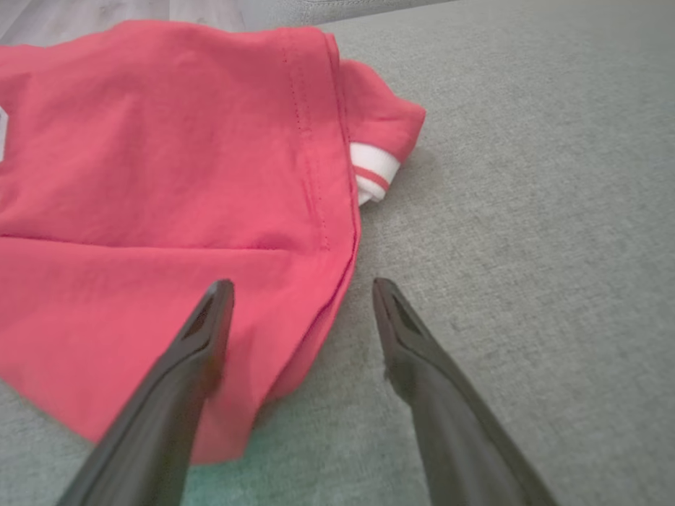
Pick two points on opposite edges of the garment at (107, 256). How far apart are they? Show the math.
Real span ≈ 14.5 cm
Edge pixels: (39, 407), (211, 28)
Span in pixels = √((211 − 39)² + (407 − 28)²) = 416 px
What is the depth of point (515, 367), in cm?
10.8
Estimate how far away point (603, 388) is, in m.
0.10
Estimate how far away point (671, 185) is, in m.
0.14
